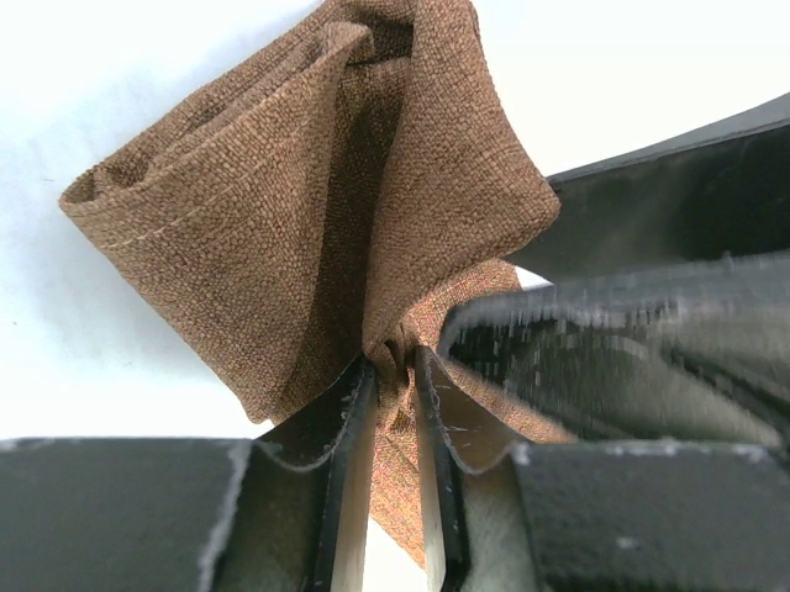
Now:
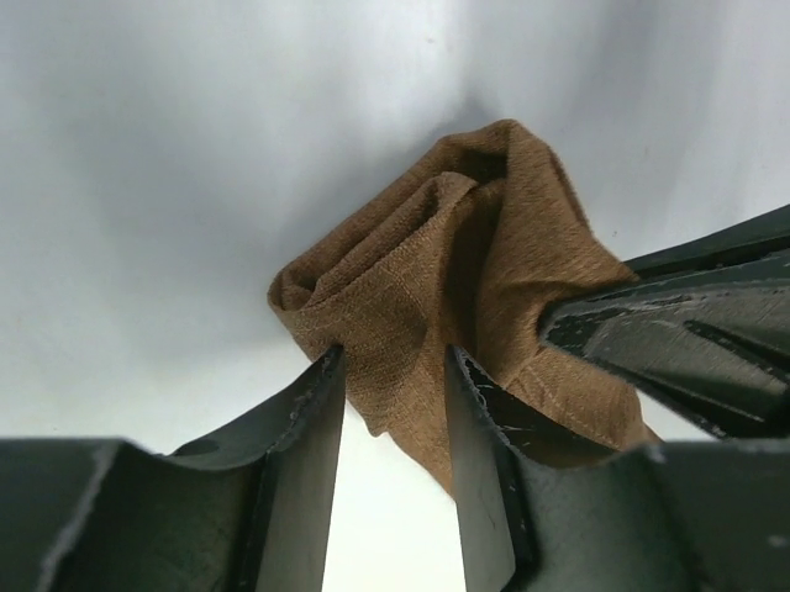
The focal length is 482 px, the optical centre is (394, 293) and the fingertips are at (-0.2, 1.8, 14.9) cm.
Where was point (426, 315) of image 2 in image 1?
[316, 232]
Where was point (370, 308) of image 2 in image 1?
[234, 204]
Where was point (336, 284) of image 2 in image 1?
[174, 160]
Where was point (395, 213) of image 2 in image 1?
[265, 78]
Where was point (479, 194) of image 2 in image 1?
[379, 75]
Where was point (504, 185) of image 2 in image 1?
[409, 59]
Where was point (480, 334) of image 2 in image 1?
[376, 269]
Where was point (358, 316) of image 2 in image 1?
[213, 216]
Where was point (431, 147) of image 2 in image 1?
[320, 5]
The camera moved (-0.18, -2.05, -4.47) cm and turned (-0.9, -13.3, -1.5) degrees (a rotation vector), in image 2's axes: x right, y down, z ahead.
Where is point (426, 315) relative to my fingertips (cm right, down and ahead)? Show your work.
In image 1: (316, 232)
Lens distortion: small
With the camera's turn undone = (316, 232) rotated by (0.9, 13.3, 1.5) degrees = (430, 224)
Shift in y = 224 - 315 = -91 px
Pixels from centre = 224 - 293 = -69 px
Depth = (focal length * move down - pixels from centre * move ahead) / shift = (482 * (-2.05) - (-69) * (-4.47)) / (-91) = (-988.1 - 308.43) / (-91) = -1296.53 / (-91) = 14.2 cm
Right of the camera = (x - centre x) * depth / focal length = (426 - 394) * 14.2 / 482 = 0.9 cm
Down from the camera = (y - centre y) * depth / focal length = (315 - 293) * 14.2 / 482 = 0.6 cm
From the fingertips = (right, down, depth) - fingertips = (0.9, 0.6, 14.2) - (-0.2, 1.8, 14.9) = (1.1, -1.2, -0.7) cm
Between the fingers? maybe
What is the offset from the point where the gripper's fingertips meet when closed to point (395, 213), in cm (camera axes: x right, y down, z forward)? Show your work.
In image 1: (265, 78)
Lens distortion: small
With the camera's turn undone = (265, 78) rotated by (0.9, 13.3, 1.5) degrees = (385, 74)
Shift in y = 74 - 213 = -139 px
Pixels from centre = 74 - 293 = -219 px
Depth = (focal length * move down - pixels from centre * move ahead) / shift = (482 * (-2.05) - (-219) * (-4.47)) / (-139) = (-988.1 - 978.93) / (-139) = -1967.03 / (-139) = 14.2 cm
Right of the camera = (x - centre x) * depth / focal length = (395 - 394) * 14.2 / 482 = 0.0 cm
Down from the camera = (y - centre y) * depth / focal length = (213 - 293) * 14.2 / 482 = -2.4 cm
From the fingertips = (right, down, depth) - fingertips = (0.0, -2.4, 14.2) - (-0.2, 1.8, 14.9) = (0.2, -4.2, -0.7) cm
Between the fingers? no
